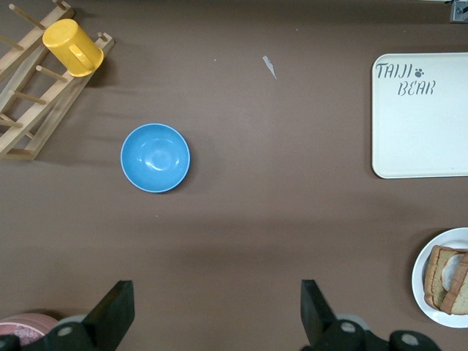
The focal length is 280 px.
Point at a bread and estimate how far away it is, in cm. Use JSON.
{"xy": [441, 254], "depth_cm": 59.0}
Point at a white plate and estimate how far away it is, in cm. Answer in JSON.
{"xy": [455, 238], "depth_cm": 60.8}
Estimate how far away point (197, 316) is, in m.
0.622
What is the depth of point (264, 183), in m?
0.610
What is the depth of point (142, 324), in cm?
61.9
